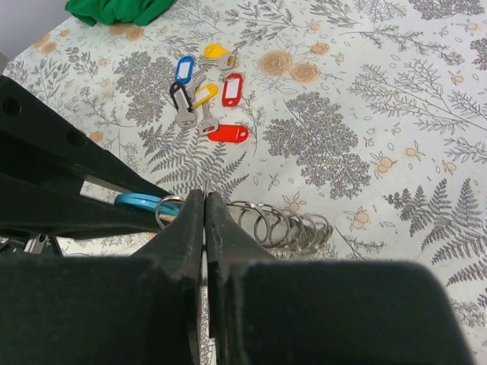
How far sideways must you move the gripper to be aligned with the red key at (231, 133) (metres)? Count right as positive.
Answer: 0.027
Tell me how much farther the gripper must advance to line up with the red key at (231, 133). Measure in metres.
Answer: 0.190
